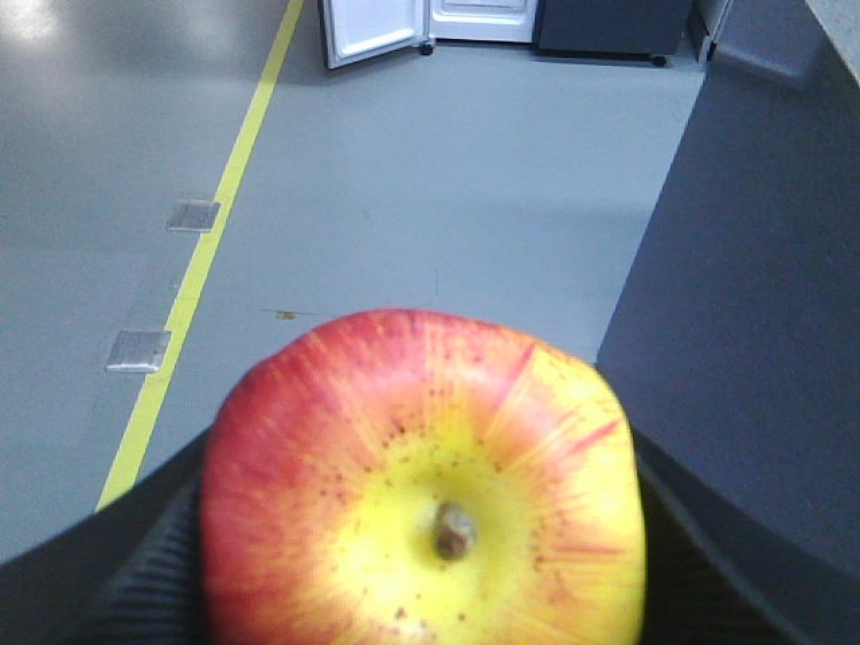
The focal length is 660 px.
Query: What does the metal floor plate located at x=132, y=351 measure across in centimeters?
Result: Around 11.6 cm
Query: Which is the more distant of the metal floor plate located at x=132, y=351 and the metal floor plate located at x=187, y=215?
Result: The metal floor plate located at x=187, y=215
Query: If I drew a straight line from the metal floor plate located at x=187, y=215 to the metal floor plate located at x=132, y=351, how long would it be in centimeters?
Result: Around 44.6 cm
